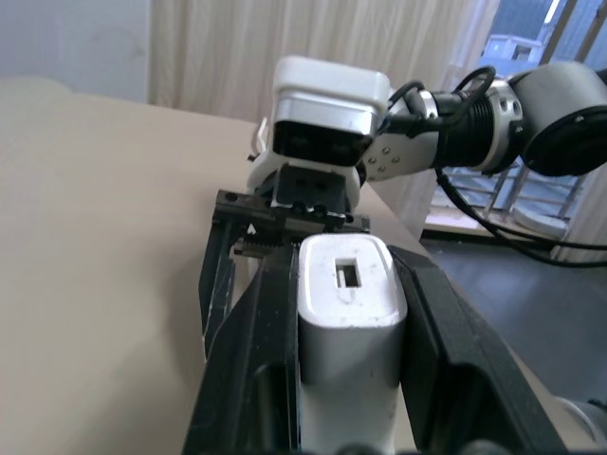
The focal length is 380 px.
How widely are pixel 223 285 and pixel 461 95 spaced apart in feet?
0.713

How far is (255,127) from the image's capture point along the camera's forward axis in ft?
1.901

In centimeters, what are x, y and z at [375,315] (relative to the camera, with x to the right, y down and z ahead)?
(1.4, 1.7, 7.2)

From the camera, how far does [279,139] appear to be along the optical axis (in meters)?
0.159

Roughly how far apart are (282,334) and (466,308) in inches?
1.35

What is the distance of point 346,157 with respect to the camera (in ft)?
0.552

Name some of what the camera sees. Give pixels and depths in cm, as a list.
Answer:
- charger [345, 321]: 7.0 cm

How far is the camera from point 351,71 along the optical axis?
0.140 m

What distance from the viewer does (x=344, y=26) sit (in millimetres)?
1268

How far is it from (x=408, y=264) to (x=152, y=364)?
13.7 cm

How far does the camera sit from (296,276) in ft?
0.261

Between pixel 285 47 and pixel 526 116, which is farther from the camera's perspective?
pixel 285 47

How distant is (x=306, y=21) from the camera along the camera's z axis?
4.120 feet

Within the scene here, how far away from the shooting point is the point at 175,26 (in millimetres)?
1240

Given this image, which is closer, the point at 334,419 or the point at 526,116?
the point at 334,419

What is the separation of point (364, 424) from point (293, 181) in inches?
4.73

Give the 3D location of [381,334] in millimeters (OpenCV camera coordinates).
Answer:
(15, 20, 71)

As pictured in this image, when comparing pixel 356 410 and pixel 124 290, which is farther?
pixel 124 290
